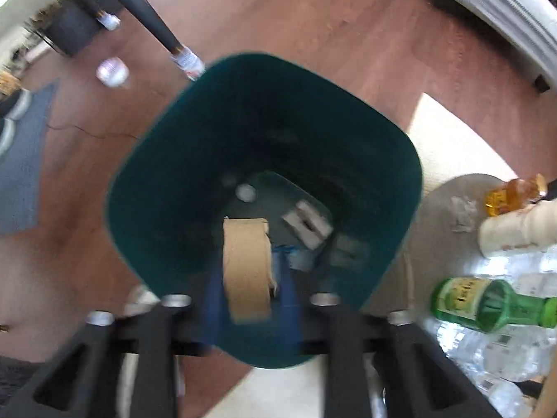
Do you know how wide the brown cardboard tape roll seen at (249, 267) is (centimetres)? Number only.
1.9

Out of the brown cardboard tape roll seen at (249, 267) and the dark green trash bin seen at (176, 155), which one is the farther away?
dark green trash bin

